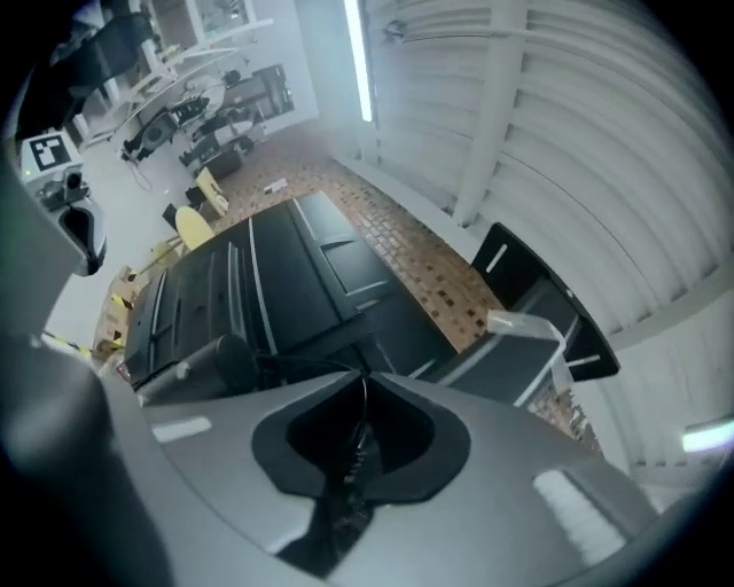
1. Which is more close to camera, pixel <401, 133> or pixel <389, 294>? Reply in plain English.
In the depth comparison of pixel <401, 133> and pixel <389, 294>, the closer one is pixel <389, 294>.
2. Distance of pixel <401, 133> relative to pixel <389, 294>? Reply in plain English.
The straight-line distance between pixel <389, 294> and pixel <401, 133> is 73.3 inches.
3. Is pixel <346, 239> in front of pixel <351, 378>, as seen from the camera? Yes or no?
No.
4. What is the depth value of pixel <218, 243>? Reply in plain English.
The scene depth at pixel <218, 243> is 15.4 inches.
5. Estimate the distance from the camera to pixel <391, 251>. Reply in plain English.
Looking through the camera, pixel <391, 251> is about 46.2 inches away.
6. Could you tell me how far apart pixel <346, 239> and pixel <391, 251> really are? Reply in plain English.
Measured point to point, pixel <346, 239> and pixel <391, 251> are 33.9 inches apart.
